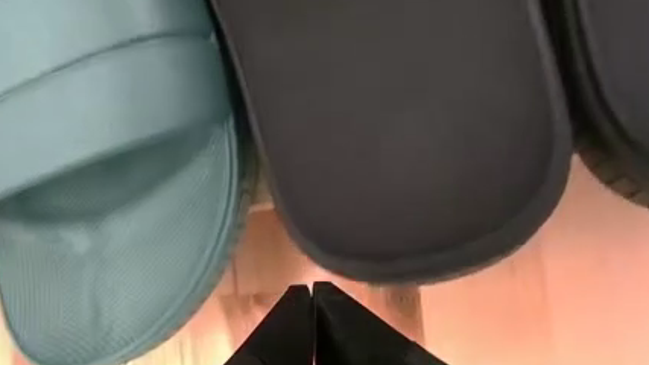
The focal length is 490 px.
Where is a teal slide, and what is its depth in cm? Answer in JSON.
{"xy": [40, 38], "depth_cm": 12.3}
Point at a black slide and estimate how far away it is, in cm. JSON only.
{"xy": [385, 31], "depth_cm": 12.2}
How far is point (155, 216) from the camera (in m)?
0.156
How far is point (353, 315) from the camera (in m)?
0.087
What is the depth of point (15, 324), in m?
0.164
